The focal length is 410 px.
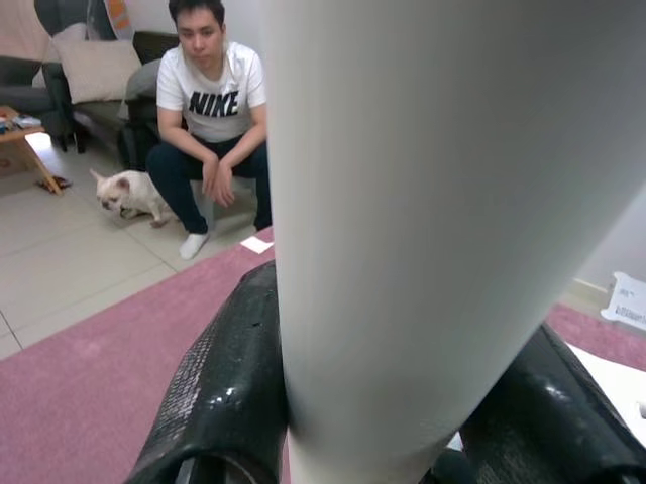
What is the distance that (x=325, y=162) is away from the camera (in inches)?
1.71

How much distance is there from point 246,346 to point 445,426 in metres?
0.032

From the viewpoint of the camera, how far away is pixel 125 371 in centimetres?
39.0

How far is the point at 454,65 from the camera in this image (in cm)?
3.3

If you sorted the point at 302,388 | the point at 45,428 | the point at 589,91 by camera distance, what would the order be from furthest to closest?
the point at 45,428
the point at 302,388
the point at 589,91

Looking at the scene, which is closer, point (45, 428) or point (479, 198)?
point (479, 198)

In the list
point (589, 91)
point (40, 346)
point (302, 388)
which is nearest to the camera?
point (589, 91)

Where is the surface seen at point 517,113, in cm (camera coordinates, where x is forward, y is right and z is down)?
(3.5, 1.6, -1.1)

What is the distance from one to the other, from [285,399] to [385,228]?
34mm

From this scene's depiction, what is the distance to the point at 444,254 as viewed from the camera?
0.045 meters

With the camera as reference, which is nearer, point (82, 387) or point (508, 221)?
point (508, 221)

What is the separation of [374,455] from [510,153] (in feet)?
0.165

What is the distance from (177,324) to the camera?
44.7 cm

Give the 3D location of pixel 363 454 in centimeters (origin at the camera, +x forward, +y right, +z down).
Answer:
(6.4, 0.5, 3.3)

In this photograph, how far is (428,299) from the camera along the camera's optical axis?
0.050 metres

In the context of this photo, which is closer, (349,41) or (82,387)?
(349,41)

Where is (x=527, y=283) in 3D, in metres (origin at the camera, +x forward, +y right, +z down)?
(0.049, 0.024, 0.005)

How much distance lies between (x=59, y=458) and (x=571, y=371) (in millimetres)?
387

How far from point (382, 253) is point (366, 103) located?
0.017 metres

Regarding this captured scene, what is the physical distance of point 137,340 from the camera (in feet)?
1.392

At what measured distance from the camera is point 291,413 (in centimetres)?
6.6

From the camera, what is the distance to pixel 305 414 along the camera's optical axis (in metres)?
0.063
